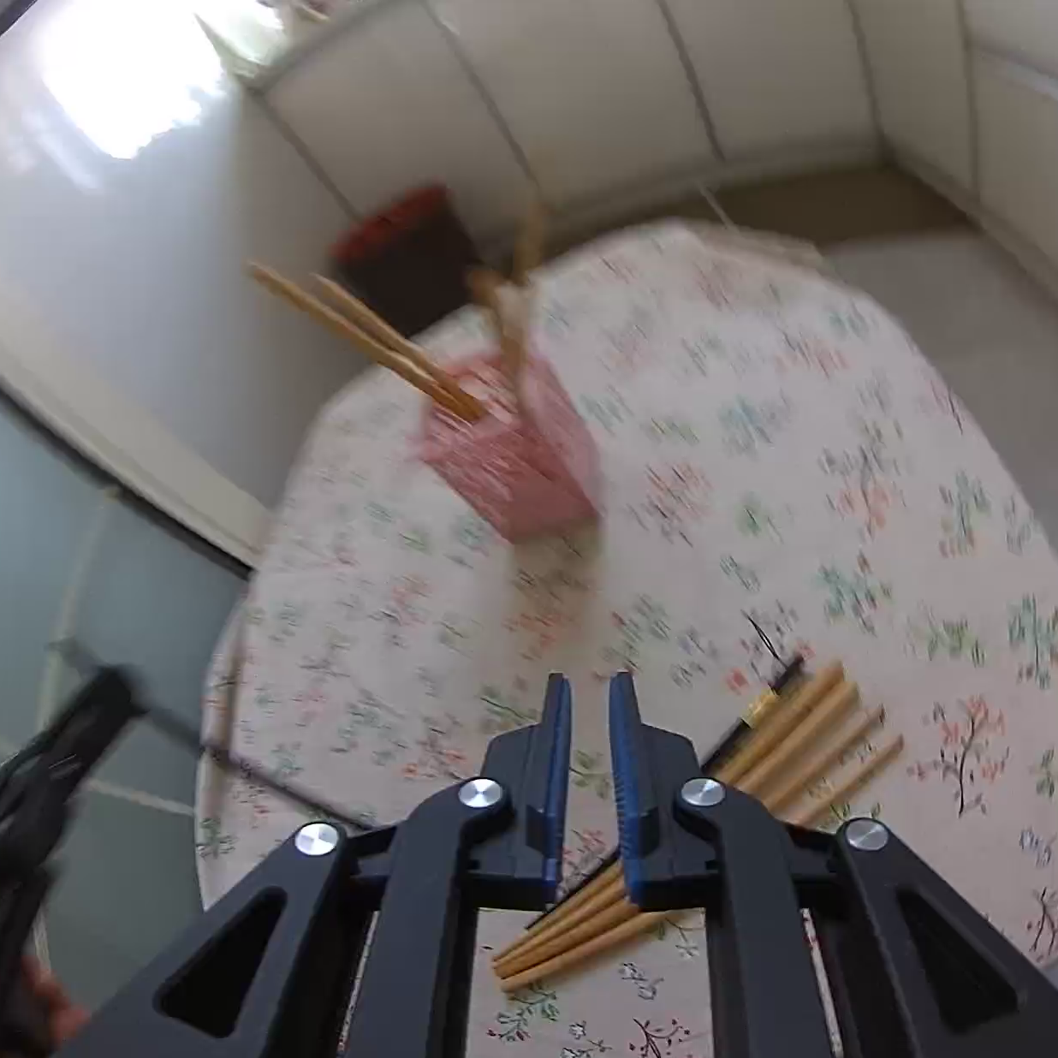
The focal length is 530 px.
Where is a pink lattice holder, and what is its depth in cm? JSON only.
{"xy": [522, 466], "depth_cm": 28.0}
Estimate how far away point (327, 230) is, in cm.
84.4
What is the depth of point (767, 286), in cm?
37.1
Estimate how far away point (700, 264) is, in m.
0.404
